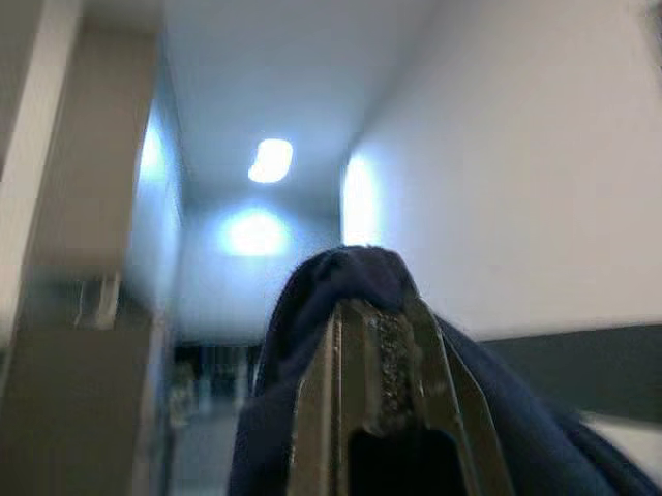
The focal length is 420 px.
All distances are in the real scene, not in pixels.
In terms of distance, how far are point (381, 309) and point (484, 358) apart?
0.088ft

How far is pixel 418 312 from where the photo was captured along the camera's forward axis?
90mm

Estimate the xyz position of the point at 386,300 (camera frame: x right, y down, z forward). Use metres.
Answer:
(0.012, 0.013, 0.093)

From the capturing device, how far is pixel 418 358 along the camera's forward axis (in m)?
0.08

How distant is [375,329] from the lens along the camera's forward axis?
8.4cm

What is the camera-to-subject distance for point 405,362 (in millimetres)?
77

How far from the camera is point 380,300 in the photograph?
0.306 ft

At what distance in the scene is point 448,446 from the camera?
65mm

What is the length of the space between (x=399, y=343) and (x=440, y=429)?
1.9 centimetres

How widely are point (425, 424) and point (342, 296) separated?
40 mm

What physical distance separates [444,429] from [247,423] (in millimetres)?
43

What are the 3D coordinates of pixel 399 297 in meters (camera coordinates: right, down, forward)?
(0.015, 0.012, 0.094)

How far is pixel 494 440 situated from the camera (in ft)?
0.21

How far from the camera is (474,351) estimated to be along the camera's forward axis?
3.70 inches

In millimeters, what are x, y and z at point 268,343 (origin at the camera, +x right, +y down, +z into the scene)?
(-17, 27, 114)

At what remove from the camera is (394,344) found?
0.266ft

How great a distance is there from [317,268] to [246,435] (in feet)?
0.14
